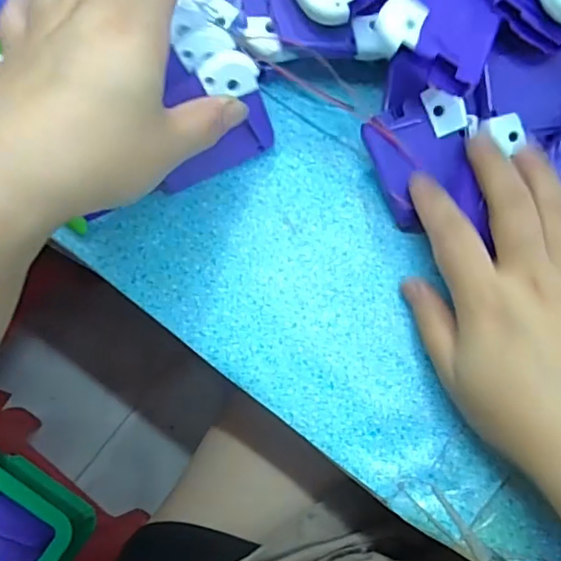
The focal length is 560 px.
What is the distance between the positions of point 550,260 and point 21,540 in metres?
0.515

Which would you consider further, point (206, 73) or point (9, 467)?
point (9, 467)

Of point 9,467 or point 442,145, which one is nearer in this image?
point 442,145

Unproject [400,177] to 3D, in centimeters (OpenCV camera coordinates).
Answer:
(6.2, -5.2, 28.4)

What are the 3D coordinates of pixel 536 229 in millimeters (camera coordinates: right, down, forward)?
(114, -22, 240)

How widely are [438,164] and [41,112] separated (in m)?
0.178

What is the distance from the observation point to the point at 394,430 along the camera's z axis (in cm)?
27.3

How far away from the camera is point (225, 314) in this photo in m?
0.293

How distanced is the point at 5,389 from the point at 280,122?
3.019 feet

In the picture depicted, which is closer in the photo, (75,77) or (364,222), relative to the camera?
(75,77)

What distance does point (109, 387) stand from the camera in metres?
0.996

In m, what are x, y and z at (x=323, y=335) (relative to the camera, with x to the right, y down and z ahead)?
(0.023, 0.029, 0.287)

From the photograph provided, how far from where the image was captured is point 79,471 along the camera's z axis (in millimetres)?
981

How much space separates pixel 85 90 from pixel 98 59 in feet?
0.049

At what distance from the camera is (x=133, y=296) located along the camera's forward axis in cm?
29.9

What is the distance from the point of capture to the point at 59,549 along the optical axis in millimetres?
491

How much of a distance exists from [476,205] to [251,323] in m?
0.126

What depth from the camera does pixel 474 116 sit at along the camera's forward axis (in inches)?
11.66

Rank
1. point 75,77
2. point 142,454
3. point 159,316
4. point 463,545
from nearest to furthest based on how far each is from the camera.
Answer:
1. point 75,77
2. point 463,545
3. point 159,316
4. point 142,454

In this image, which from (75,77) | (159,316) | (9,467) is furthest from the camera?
(9,467)

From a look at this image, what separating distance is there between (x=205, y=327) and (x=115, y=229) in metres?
0.072

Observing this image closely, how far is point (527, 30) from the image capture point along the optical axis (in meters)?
0.269

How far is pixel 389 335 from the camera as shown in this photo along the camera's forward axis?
0.934 ft
